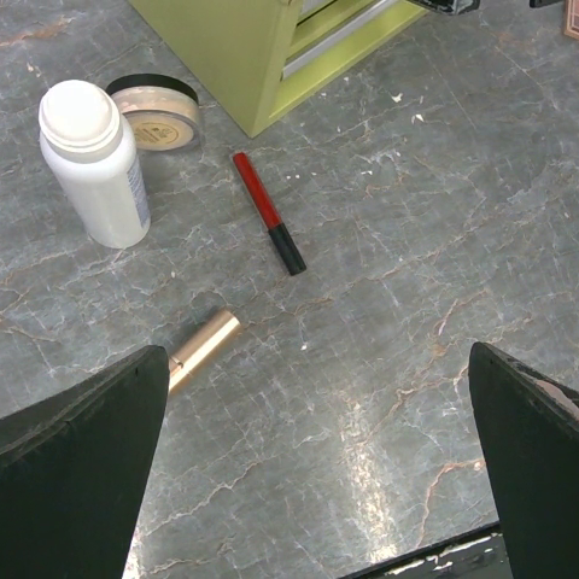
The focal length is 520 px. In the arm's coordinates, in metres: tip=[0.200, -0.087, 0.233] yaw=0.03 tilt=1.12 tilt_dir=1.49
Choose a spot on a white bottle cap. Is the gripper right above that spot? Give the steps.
White bottle cap: at (79, 113)
Spot straight below the gripper: (244, 389)
Offset right in the picture ≈ -0.088 m
Offset up in the picture ≈ 0.111 m
Picture right, in the arm's axes = (cos(yaw), sin(yaw)) = (cos(0.03), sin(0.03)) = (1.000, 0.030)
Picture up, in the arm's axes = (-sin(yaw), cos(yaw)) = (-0.030, 1.000)
Move = offset right × picture right + offset up × picture up = -0.088 × (1.000, 0.030) + 0.111 × (-0.030, 1.000) = (-0.091, 0.108) m
Target = tip + move = (0.200, -0.087) + (-0.091, 0.108) = (0.109, 0.021) m
Length of the move = √((-0.091)² + 0.108²) = 0.141 m
Lined up (within 0.02 m)? 0.141 ≥ 0.02, so no
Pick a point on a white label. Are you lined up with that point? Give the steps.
White label: at (135, 175)
Spot straight below the gripper: (244, 389)
Offset right in the picture ≈ -0.070 m
Offset up in the picture ≈ 0.109 m
Picture right, in the arm's axes = (cos(yaw), sin(yaw)) = (cos(0.03), sin(0.03)) = (1.000, 0.030)
Picture up, in the arm's axes = (-sin(yaw), cos(yaw)) = (-0.030, 1.000)
Move = offset right × picture right + offset up × picture up = -0.070 × (1.000, 0.030) + 0.109 × (-0.030, 1.000) = (-0.073, 0.107) m
Target = tip + move = (0.200, -0.087) + (-0.073, 0.107) = (0.127, 0.020) m
Length of the move = √((-0.073)² + 0.107²) = 0.130 m
Lined up (within 0.02 m)? 0.130 ≥ 0.02, so no
